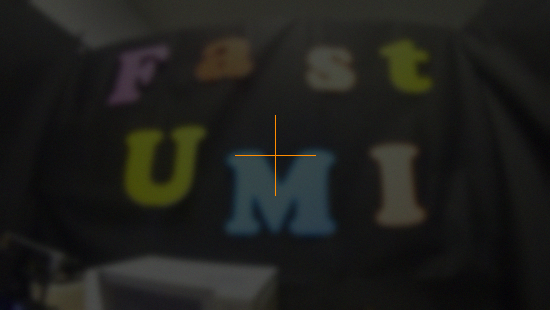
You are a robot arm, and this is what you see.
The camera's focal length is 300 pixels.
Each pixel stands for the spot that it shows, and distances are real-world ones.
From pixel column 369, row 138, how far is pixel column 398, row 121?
around 12.9 centimeters
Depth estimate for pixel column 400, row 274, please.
around 76.6 centimeters
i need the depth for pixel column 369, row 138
around 94.0 centimeters
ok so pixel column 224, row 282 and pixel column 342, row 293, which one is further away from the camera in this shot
pixel column 342, row 293
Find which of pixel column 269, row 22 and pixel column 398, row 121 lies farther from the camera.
pixel column 269, row 22
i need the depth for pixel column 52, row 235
around 94.2 centimeters
